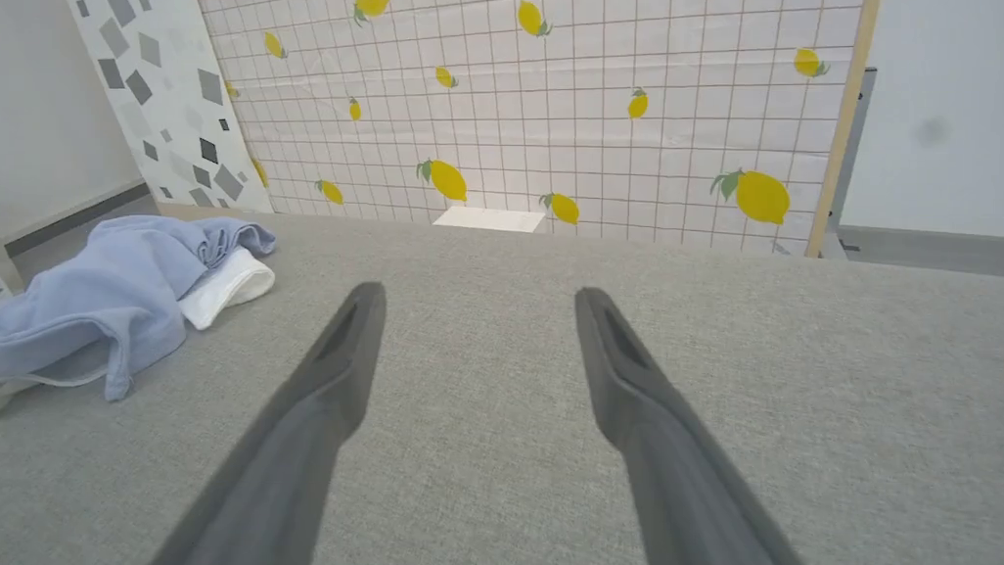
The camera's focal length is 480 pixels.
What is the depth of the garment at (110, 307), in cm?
33.2
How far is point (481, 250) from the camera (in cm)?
39.5
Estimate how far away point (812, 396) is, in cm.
22.7
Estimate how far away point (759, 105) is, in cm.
66.7
